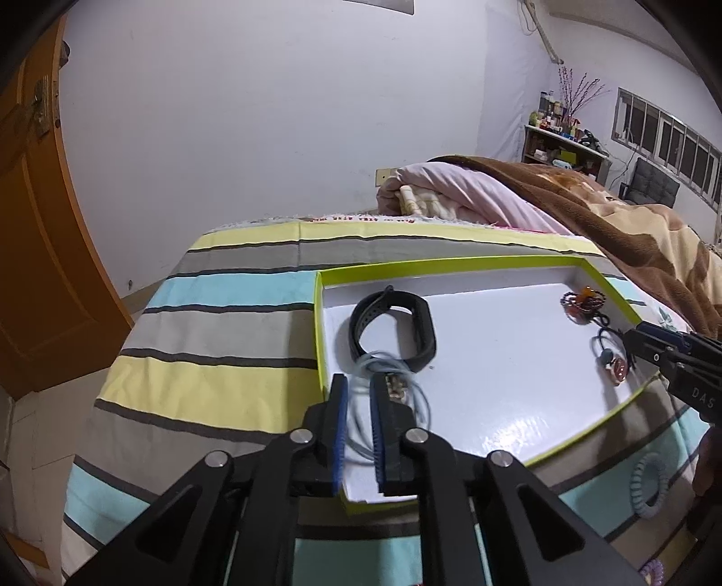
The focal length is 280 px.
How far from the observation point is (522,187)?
1.581ft

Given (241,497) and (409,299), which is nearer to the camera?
(241,497)

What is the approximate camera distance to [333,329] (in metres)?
0.189

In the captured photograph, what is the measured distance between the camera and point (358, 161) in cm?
115.3

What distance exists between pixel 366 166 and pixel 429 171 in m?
0.765

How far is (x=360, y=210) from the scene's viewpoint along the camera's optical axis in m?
1.327

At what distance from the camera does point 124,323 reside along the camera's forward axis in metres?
0.653

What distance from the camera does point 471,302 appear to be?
21.1 cm

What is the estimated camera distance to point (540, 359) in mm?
169

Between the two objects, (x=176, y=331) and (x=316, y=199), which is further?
(x=316, y=199)

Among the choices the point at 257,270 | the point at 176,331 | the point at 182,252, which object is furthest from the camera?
the point at 182,252

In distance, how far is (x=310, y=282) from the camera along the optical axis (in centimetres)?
23.0

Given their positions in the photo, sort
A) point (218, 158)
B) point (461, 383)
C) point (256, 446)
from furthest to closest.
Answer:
1. point (218, 158)
2. point (461, 383)
3. point (256, 446)

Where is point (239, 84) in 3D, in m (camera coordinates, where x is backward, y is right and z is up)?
(-0.688, -0.426, 0.816)

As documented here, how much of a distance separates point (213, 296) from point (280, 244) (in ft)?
0.314

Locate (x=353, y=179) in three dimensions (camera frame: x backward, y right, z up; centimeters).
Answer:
(-119.9, -1.6, 61.1)

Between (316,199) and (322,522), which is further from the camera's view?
(316,199)

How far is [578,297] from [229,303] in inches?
12.29

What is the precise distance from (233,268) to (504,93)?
6.902ft

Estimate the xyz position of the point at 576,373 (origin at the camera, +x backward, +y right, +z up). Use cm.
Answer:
(-15.6, 16.5, -4.8)

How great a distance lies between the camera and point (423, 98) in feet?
3.520

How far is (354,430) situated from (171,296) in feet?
0.664

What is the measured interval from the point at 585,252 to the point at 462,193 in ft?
0.914
